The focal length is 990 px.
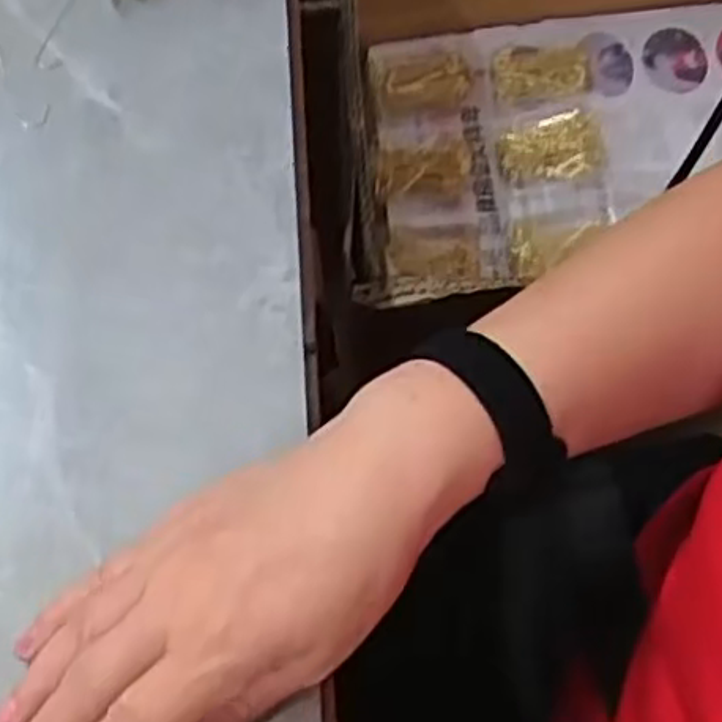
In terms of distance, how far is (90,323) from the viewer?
1.333 ft

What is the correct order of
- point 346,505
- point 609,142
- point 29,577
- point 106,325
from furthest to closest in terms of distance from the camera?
point 609,142 → point 106,325 → point 29,577 → point 346,505

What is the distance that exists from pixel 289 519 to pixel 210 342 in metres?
0.107

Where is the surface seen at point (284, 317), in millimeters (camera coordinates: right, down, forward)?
(-31, -18, 405)

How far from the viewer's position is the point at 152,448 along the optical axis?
38.5 cm

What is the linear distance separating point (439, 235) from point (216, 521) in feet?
1.425

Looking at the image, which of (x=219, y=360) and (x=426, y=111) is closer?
(x=219, y=360)

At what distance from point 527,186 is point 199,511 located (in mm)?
463

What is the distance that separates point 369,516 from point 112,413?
0.126 m

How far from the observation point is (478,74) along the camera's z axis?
77.1 centimetres

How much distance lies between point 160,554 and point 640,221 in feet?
0.720

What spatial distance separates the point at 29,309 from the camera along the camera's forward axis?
0.408m

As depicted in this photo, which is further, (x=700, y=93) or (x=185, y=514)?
(x=700, y=93)

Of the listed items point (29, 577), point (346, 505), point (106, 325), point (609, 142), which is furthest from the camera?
point (609, 142)

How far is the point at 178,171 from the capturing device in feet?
1.436

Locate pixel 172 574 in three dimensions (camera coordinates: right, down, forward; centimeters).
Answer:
(-6.2, 7.0, 32.4)

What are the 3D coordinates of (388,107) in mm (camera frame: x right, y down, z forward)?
(21, -193, 754)

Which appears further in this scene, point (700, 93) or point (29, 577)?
point (700, 93)

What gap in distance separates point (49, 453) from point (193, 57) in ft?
0.658

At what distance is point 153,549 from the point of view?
338 millimetres

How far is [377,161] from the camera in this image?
732 mm

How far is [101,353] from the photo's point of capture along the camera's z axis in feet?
1.318

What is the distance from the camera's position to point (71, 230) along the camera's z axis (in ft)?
1.383
